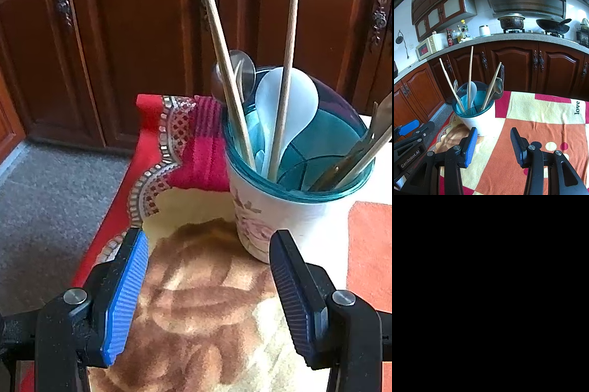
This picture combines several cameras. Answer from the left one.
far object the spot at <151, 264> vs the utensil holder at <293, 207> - The spot at <151, 264>.
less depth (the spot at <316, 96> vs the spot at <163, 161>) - The spot at <316, 96>.
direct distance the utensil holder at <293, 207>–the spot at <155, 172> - 216 millimetres.
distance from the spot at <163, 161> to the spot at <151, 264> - 145 millimetres.
